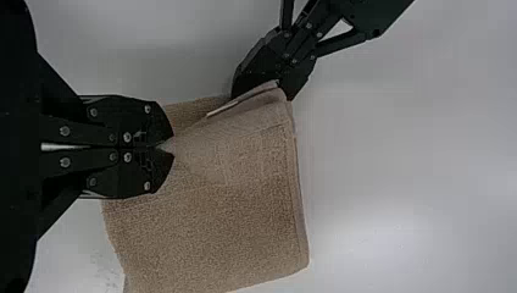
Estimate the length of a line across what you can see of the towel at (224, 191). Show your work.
Physical span ≈ 16.4 cm
Edge pixels: (105, 219), (298, 175)
Span in the image = √((298 - 105)² + (219 - 175)²) = 198 px
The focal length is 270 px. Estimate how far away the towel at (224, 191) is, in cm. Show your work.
Distance from the camera = focal length · physical span / span in the image = 270 · 16.4 / 198 = 22.4 cm
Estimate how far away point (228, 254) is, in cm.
24.3
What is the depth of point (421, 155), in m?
0.33
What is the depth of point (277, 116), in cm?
21.6
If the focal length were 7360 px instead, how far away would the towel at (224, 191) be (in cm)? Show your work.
Distance from the camera = focal length · physical span / span in the image = 7360 · 16.4 / 198 = 609.6 cm
